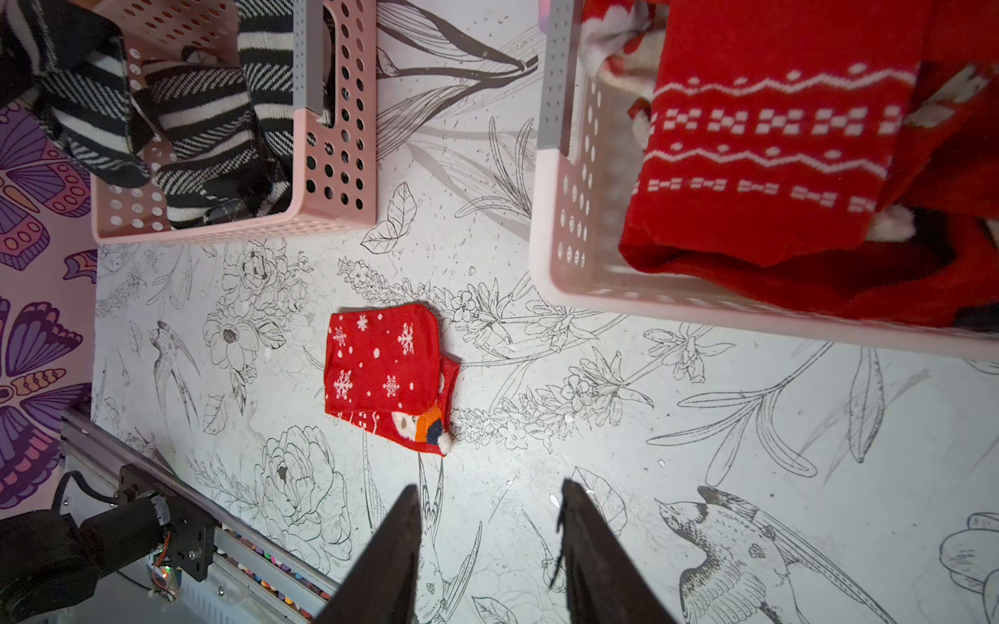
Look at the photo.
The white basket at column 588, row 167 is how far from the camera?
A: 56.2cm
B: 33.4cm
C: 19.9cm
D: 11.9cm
C
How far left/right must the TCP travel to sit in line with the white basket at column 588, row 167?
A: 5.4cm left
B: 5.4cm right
B
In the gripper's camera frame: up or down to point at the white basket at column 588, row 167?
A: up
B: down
A
